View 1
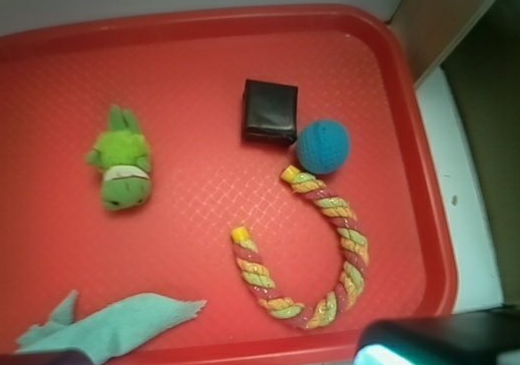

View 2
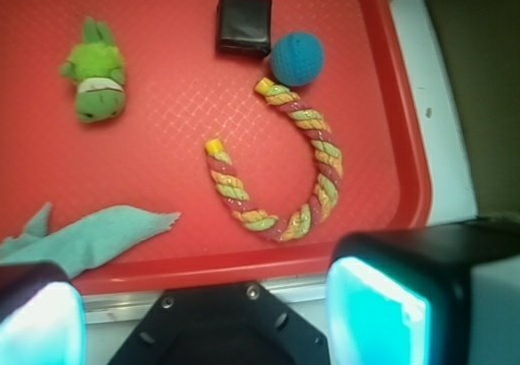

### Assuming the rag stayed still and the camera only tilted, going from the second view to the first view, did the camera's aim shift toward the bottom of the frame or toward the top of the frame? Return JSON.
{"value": "toward the top of the frame"}

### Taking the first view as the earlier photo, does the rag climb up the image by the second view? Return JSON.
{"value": "yes"}

